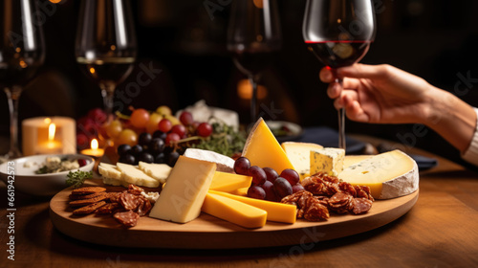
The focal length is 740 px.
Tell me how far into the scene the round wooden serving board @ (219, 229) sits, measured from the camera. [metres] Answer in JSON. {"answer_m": 0.780}
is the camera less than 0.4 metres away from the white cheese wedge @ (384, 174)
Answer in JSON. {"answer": false}
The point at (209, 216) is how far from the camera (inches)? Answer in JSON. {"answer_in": 32.3}
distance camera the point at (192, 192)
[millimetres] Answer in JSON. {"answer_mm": 806}
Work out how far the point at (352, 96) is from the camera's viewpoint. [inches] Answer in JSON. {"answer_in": 46.9}
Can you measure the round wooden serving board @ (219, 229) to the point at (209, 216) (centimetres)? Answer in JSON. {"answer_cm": 4.2}
